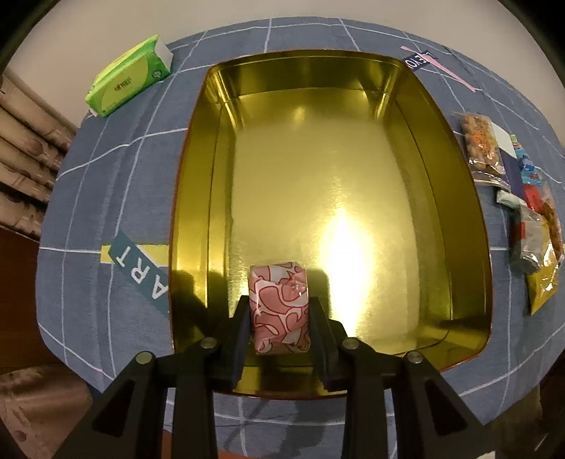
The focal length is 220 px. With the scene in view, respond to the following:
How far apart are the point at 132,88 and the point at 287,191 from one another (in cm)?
29.4

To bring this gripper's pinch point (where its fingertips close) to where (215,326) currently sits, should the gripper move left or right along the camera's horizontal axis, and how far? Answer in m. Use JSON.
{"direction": "left", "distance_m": 0.042}

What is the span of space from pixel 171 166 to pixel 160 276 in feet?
0.321

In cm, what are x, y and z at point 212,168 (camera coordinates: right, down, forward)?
(-5.0, -5.7, 15.3)

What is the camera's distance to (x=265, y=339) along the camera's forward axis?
0.103m

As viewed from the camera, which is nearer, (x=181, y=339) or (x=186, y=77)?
(x=181, y=339)

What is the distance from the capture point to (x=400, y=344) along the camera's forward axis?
0.393 feet

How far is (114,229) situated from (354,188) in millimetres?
213

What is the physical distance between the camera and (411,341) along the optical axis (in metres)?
0.119

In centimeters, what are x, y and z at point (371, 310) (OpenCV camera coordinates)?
(6.0, 4.4, 12.8)

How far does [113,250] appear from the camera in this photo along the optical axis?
158 mm

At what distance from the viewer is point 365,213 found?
142 mm

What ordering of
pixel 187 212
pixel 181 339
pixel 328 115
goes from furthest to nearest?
pixel 328 115
pixel 187 212
pixel 181 339

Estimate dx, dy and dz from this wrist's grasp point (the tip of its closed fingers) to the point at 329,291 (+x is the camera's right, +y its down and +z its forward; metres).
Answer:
(0.033, -0.004, 0.003)

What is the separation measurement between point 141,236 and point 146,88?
24.3 cm

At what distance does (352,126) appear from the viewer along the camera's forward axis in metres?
0.158

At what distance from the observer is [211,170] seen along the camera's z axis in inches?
5.93

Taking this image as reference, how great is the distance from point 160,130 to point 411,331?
290 millimetres

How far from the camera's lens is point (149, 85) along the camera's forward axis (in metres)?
0.212

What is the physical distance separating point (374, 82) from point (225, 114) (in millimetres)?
147

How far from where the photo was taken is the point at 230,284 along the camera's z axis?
14.1 centimetres

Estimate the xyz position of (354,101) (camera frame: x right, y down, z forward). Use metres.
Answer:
(0.071, -0.134, 0.163)

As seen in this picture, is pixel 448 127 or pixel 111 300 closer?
pixel 448 127

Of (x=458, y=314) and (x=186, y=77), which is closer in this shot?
(x=458, y=314)

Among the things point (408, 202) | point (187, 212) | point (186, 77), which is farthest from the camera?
point (186, 77)

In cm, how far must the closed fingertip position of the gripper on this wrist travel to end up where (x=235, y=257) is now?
4.1

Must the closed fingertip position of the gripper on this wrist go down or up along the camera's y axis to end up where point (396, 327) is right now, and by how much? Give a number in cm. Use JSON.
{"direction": "down", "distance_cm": 2.2}
